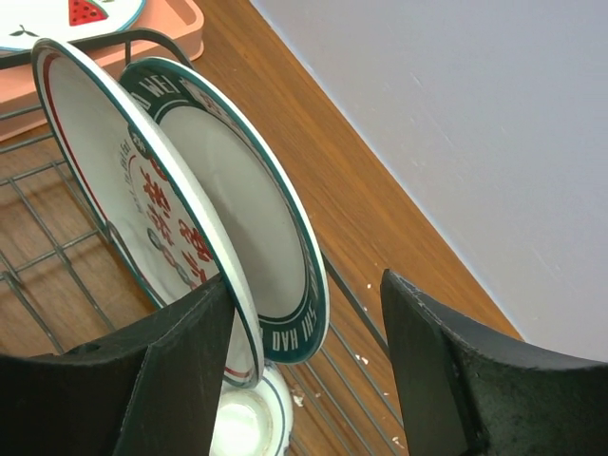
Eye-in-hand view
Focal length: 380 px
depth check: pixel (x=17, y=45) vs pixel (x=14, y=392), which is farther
pixel (x=17, y=45)
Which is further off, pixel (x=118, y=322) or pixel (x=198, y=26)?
pixel (x=198, y=26)
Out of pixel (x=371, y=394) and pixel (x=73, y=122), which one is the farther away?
pixel (x=371, y=394)
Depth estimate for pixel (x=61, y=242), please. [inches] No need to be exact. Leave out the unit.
11
